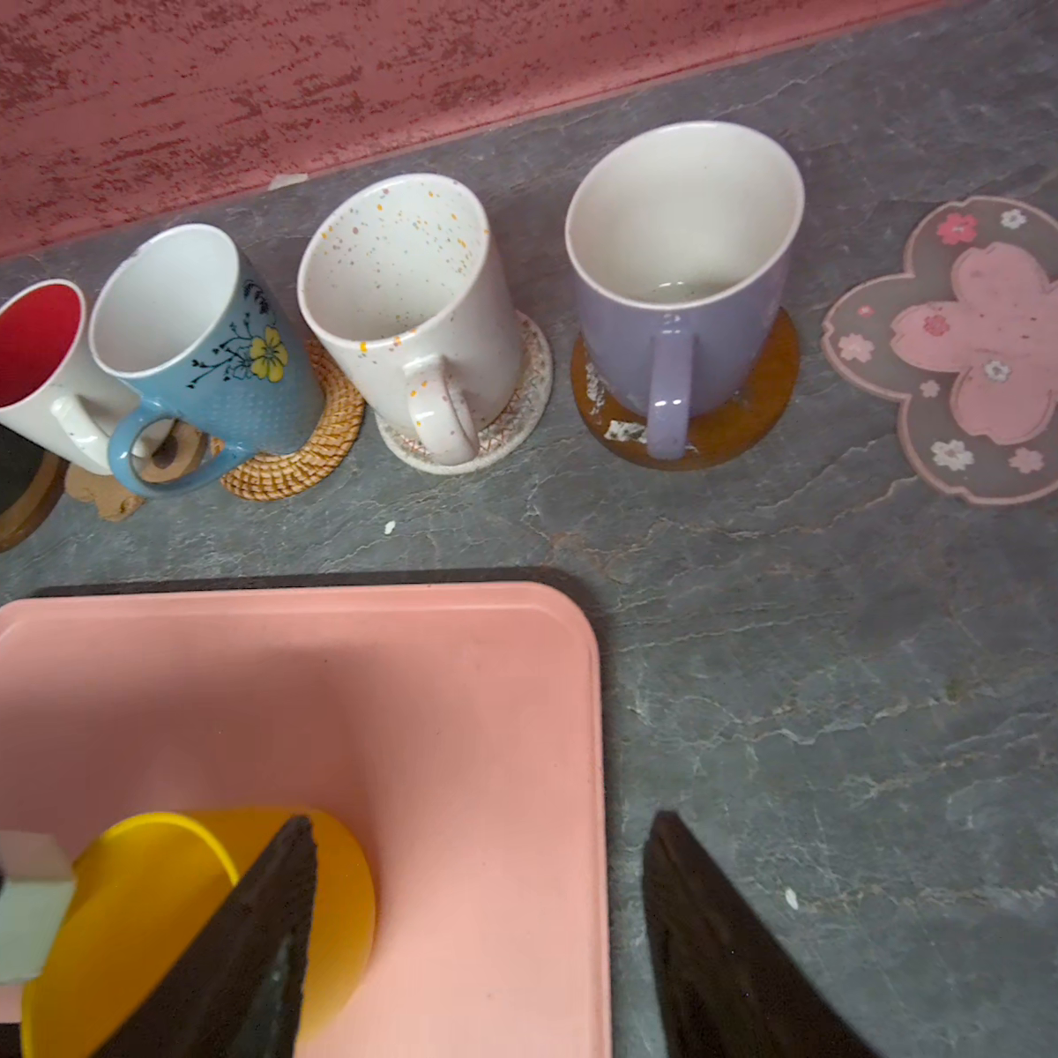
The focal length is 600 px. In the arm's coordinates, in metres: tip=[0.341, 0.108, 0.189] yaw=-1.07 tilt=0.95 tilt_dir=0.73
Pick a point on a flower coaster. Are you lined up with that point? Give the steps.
Flower coaster: pixel (1037, 349)
Going straight down, the gripper lands at: (591, 831)
Error right in the picture ≈ 0.213 m
Error up in the picture ≈ 0.179 m
Picture right, in the arm's axes = (cos(yaw), sin(yaw)) = (cos(-1.07), sin(-1.07)) = (0.480, -0.877)
Picture up, in the arm's axes = (-sin(yaw), cos(yaw)) = (0.877, 0.480)
Move = error right × picture right + error up × picture up = 0.213 × (0.480, -0.877) + 0.179 × (0.877, 0.480) = (0.259, -0.101) m
Goal = tip + move = (0.341, 0.108) + (0.259, -0.101) = (0.600, 0.007) m
Distance to move = √(0.259² + (-0.101)²) = 0.278 m
Lined up (within 0.02 m)? 0.278 ≥ 0.02, so no
